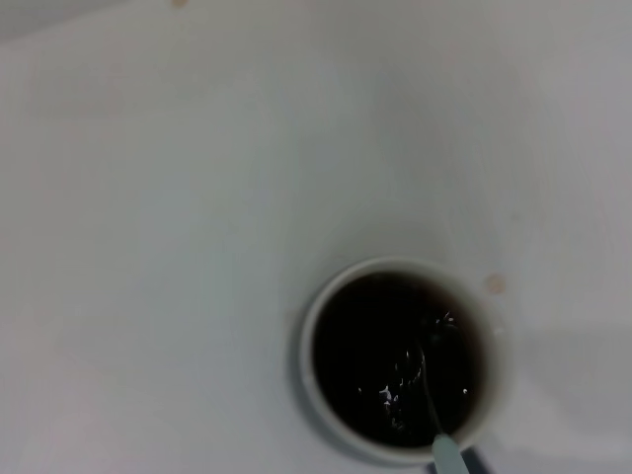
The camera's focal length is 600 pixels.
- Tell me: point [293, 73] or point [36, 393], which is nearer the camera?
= point [36, 393]
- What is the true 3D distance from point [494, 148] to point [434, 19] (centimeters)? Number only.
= 9.0
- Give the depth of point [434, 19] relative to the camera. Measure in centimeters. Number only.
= 36.9
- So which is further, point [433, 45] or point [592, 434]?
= point [433, 45]
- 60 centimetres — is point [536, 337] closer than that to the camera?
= Yep.
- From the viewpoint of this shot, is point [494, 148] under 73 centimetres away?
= Yep.
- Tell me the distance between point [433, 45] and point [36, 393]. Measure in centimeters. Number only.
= 29.1
